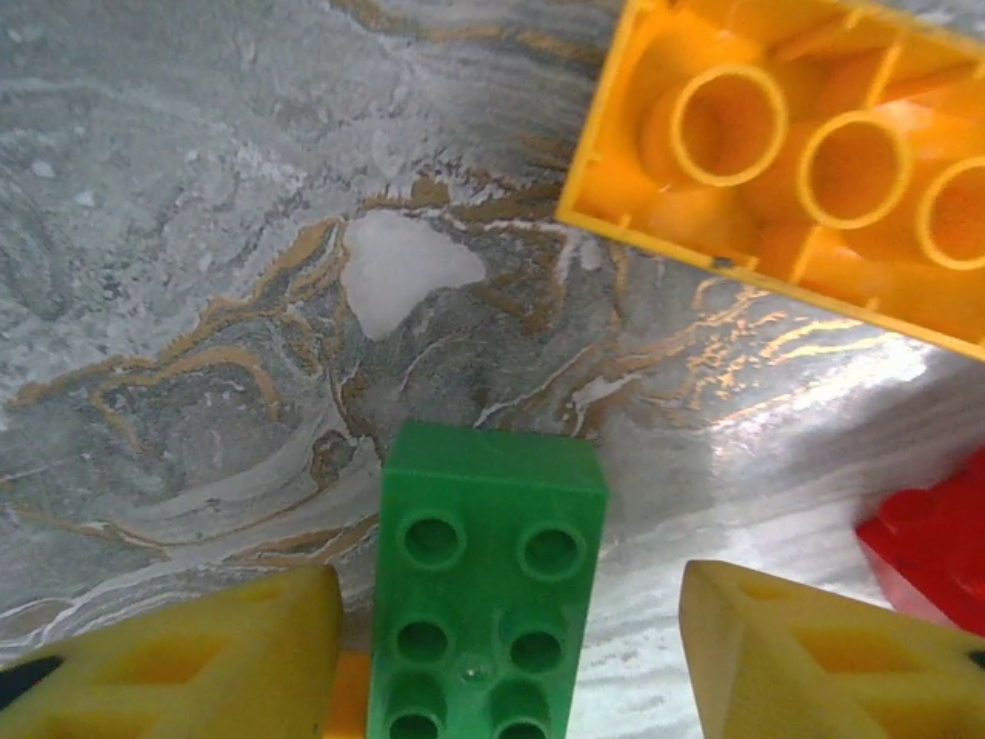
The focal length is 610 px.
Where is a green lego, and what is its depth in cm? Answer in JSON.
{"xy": [494, 514], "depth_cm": 8.2}
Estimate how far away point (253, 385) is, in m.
0.098
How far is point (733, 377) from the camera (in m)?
0.099
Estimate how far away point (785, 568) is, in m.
0.109
